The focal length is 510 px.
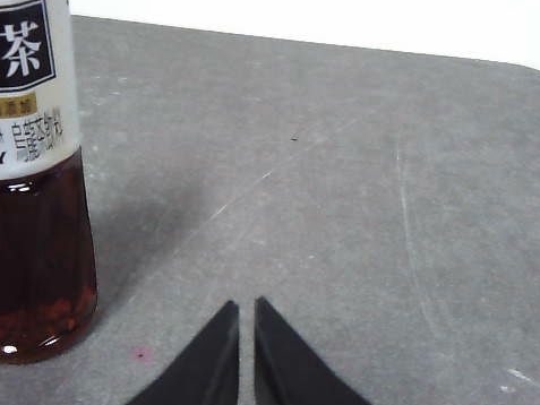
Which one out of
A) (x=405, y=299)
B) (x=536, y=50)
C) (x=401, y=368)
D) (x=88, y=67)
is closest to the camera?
(x=401, y=368)

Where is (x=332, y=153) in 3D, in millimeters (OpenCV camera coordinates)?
(53, -42, 436)

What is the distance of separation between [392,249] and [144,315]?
16.6 centimetres

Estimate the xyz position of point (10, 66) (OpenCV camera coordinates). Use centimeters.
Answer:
(-8.2, -4.3, 15.8)

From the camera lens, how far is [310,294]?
0.295 meters

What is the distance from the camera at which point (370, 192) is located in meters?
0.393

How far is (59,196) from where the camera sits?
198mm

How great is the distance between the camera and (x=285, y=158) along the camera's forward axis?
417mm

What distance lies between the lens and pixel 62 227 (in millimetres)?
207

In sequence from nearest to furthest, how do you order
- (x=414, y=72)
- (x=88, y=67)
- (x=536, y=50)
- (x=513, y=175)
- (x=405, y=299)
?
(x=405, y=299) < (x=513, y=175) < (x=88, y=67) < (x=414, y=72) < (x=536, y=50)

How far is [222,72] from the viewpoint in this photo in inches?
21.66

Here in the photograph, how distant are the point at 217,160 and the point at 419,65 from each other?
38.3 centimetres

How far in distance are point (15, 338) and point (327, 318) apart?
155mm

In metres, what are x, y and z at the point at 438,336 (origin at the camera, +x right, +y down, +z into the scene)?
(0.091, 0.072, 0.283)

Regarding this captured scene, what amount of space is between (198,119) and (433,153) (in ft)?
0.691

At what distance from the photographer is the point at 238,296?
0.285m

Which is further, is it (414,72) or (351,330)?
(414,72)

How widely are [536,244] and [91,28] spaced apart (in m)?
0.523

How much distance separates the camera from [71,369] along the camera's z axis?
0.232 m

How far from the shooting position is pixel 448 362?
269mm

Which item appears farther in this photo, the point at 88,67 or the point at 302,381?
the point at 88,67

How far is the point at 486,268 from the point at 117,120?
0.306 m

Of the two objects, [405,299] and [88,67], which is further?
[88,67]
